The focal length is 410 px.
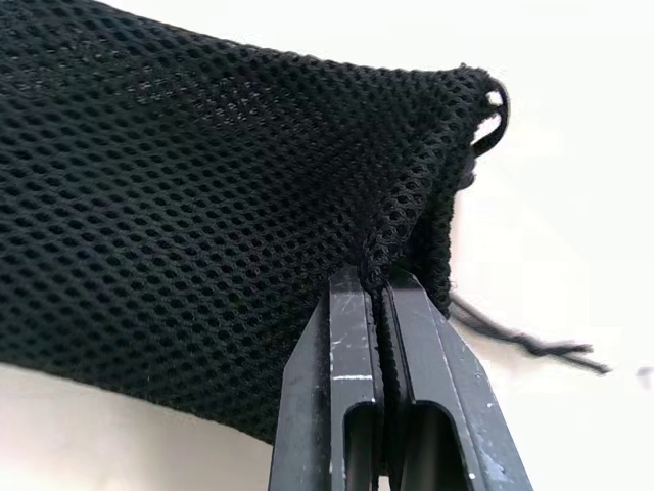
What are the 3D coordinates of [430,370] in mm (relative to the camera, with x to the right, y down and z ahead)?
(15, 19, 61)

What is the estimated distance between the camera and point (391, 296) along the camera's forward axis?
0.074 metres

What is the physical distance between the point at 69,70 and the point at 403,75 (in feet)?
0.269

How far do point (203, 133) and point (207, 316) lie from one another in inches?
1.84

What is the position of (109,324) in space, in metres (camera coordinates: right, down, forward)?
(-0.045, 0.016, 0.083)

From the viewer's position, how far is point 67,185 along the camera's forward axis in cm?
9.0

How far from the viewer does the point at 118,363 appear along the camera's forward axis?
8.3 cm

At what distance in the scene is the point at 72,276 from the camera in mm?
83

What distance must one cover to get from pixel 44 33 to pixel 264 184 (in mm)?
62

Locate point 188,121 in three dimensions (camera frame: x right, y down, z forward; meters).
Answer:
(-0.035, -0.032, 0.102)

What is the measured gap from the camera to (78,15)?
9.4 centimetres

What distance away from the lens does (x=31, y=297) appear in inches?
3.17

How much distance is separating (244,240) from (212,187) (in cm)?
1.6

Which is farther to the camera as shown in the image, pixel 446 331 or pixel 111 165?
pixel 111 165

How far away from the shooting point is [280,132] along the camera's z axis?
10.6cm

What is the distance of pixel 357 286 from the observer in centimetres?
7.7

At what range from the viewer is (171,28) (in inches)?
3.91

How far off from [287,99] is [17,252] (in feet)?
0.233

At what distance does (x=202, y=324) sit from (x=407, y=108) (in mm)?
72
